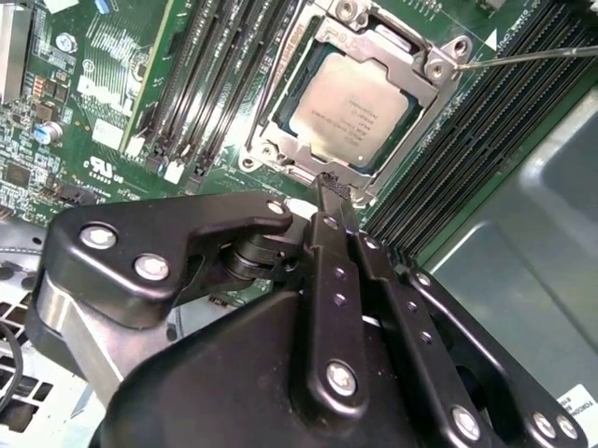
(1) Which one's further back, the spot at pixel (83, 314) or the cpu cover at pixel (438, 74)? Answer in a sentence.
Solution: Between the spot at pixel (83, 314) and the cpu cover at pixel (438, 74), the object deeper in the scene is the cpu cover at pixel (438, 74).
(2) Distance, the spot at pixel (386, 195) to the cpu cover at pixel (438, 74)? Answer in a sentence.
Solution: Between the spot at pixel (386, 195) and the cpu cover at pixel (438, 74), the distance is 63 mm.
(3) The spot at pixel (25, 252) — depth? Answer in a sentence.
Solution: The camera's distance to the spot at pixel (25, 252) comes out to 233 mm.
(4) How much greater is the camera distance to the spot at pixel (216, 192) than to the spot at pixel (383, 288)? Answer in a sentence.
Solution: The difference in camera distance, the spot at pixel (216, 192) minus the spot at pixel (383, 288), is 96 mm.
(5) Is the spot at pixel (219, 175) nearer than 400 mm to the camera or not? Write 1 for yes and 0 for no.
Solution: 1
(6) Is the spot at pixel (386, 195) farther from the camera than the spot at pixel (435, 421)? Write 1 for yes and 0 for no.
Solution: 1
(7) How distant is the spot at pixel (216, 192) from the spot at pixel (435, 421)? Answer in a sentence.
Solution: In the real scene, the spot at pixel (435, 421) and the spot at pixel (216, 192) are separated by 156 mm, point to point.
